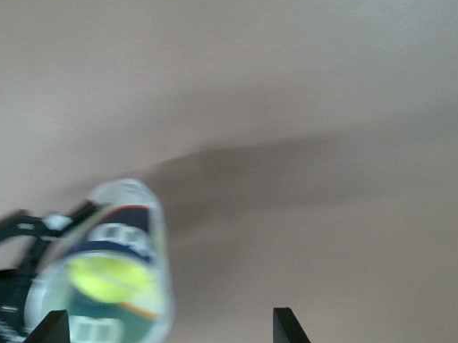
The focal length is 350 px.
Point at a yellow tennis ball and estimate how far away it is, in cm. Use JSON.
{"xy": [107, 279], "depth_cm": 23.7}
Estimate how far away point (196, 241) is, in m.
0.437
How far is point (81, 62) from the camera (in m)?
0.391
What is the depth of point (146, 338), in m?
0.243
